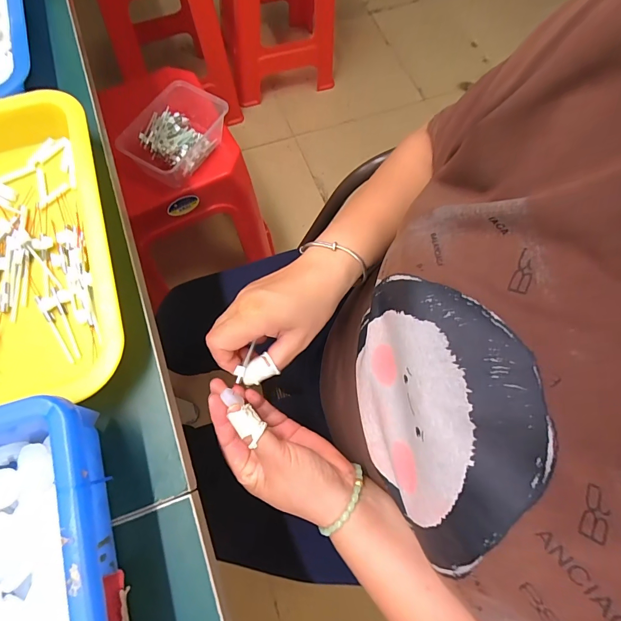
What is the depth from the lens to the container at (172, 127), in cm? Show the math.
Opposite edges: (213, 94), (144, 172)
Actual size across the view ≈ 17.6 cm
Apparent size = √((213 − 144)² + (172 − 94)²) = 104 px
Focal length ≈ 360 px
Distance = focal length × actual size ÷ apparent size = 360 × 17.6 ÷ 104 = 60.9 cm
